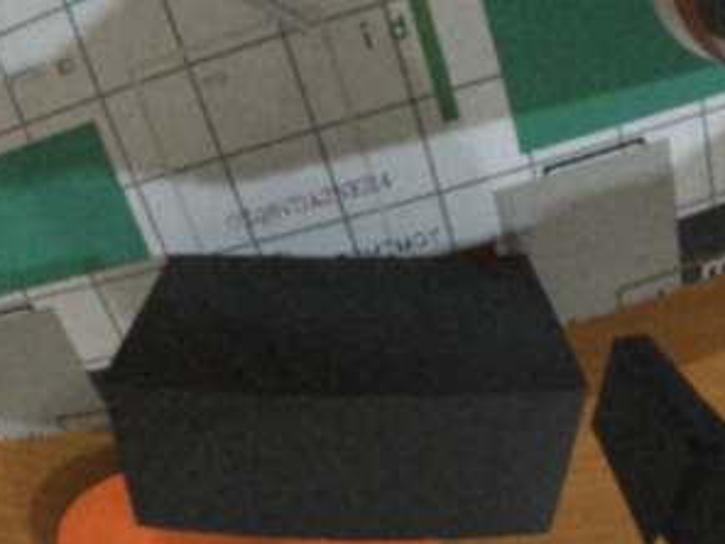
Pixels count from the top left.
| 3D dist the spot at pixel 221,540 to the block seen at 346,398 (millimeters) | 146 |
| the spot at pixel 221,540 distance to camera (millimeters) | 250 |
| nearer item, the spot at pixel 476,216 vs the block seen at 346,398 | block seen at 346,398 |
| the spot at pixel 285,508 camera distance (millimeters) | 155 |
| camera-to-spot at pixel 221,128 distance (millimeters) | 176 |
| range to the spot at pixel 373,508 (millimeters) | 155 |
